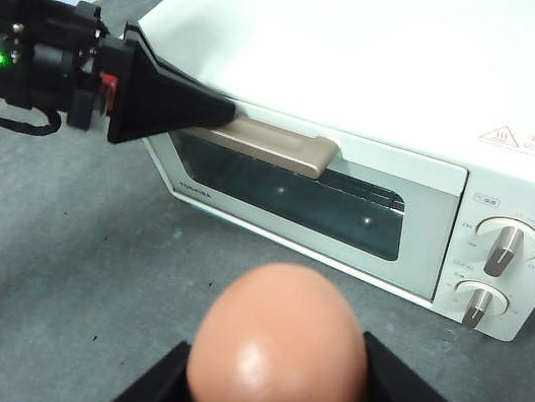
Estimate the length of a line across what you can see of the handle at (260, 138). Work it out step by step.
Actual size ≈ 2.4 cm
Endpoints: (255, 156), (266, 124)
Apparent size = √((266 − 255)² + (156 − 124)²) = 34 px
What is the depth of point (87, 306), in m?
0.47
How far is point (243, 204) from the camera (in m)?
0.45
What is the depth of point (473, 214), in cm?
27.7
